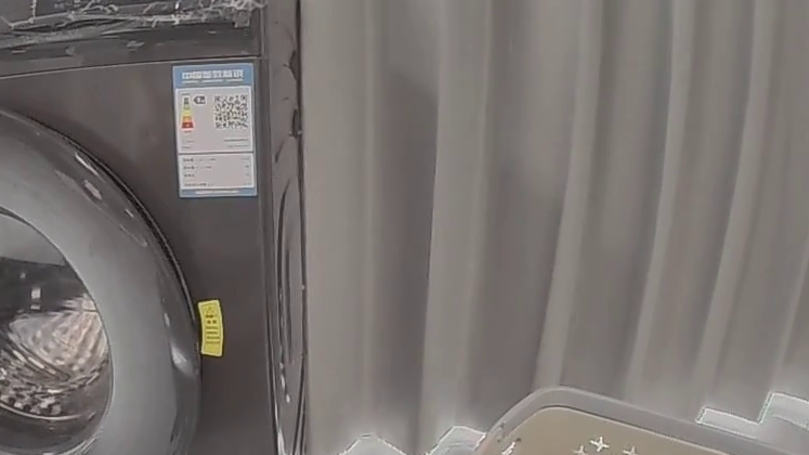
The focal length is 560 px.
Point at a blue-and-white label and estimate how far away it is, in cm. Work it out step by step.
Location: (213, 96)
Edge pixels: (213, 64), (217, 196)
Apparent size = √((217 − 213)² + (196 − 64)²) = 132 px
Real size ≈ 10.9 cm
Distance = focal length × real size ÷ apparent size = 560 × 10.9 ÷ 132 = 46.2 cm
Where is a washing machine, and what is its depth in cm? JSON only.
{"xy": [34, 154], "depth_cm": 42.1}
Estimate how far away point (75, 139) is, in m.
0.453
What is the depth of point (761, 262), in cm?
99.7
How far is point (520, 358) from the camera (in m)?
1.028
